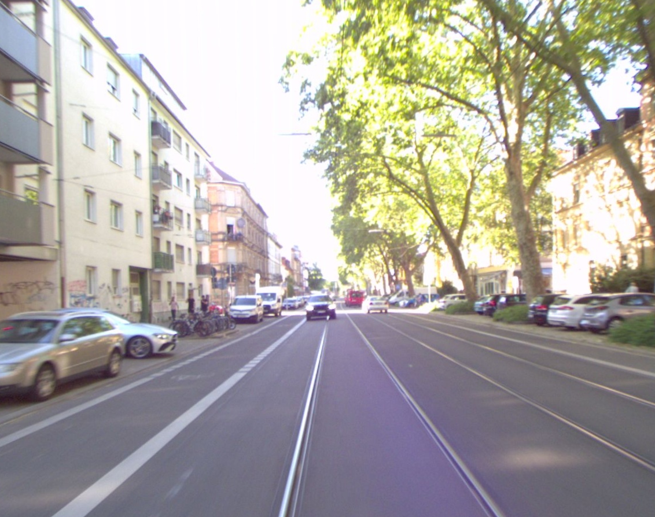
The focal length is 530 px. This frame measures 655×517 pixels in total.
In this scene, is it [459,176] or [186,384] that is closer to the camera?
[186,384]

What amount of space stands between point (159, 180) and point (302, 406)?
29637 mm

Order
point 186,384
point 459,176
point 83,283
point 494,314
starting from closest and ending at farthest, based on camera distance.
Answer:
point 186,384
point 83,283
point 494,314
point 459,176

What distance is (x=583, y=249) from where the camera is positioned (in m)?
44.4

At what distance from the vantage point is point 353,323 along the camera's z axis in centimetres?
2891

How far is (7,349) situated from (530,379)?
368 inches

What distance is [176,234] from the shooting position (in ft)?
122

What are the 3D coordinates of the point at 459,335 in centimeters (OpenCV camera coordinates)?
(486, 290, 1930)

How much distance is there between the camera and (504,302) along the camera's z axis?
29.5m

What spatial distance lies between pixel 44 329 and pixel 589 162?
4404 cm

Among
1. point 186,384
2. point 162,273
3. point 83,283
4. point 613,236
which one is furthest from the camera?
point 613,236

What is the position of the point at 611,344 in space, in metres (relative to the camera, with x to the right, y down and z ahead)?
(8.58, 2.62, 15.72)

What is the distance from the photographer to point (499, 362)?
12.0 meters

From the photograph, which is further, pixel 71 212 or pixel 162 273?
pixel 162 273

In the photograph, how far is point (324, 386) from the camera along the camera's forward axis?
9367mm

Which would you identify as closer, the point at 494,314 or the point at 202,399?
the point at 202,399

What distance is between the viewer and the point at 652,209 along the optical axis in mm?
15273

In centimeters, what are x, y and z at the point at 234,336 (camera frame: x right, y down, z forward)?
(-431, 366, 2403)

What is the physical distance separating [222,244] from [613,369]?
54.5m

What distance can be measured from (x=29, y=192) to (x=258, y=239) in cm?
5766

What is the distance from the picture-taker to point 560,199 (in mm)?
48994

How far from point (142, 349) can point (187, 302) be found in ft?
65.1

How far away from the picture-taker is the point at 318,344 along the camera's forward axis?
17281 mm
